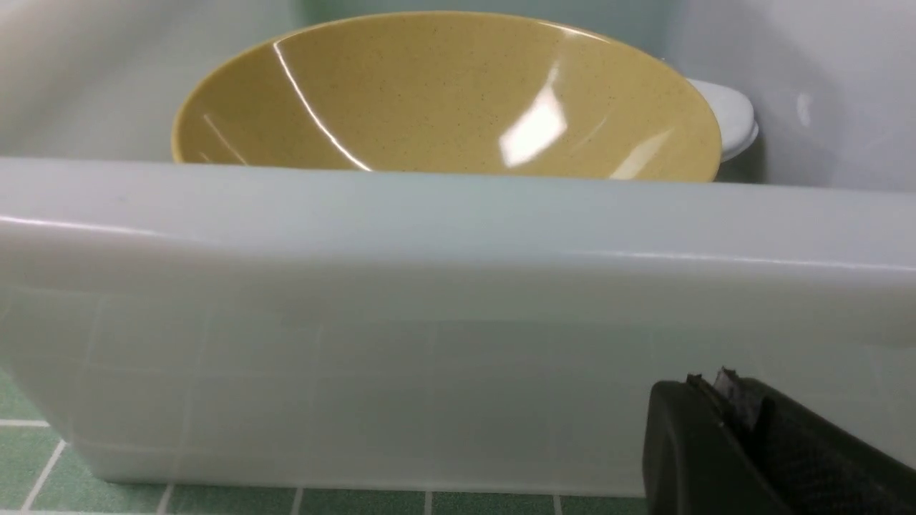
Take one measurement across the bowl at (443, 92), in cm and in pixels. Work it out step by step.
Physical span ≈ 21.5 cm
Edges: (198, 84), (706, 101)
Span in pixels = sqrt((706 - 198)^2 + (101 - 84)^2) = 508 px
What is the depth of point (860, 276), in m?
0.12
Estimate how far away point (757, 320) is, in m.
0.13
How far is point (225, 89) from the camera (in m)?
0.29
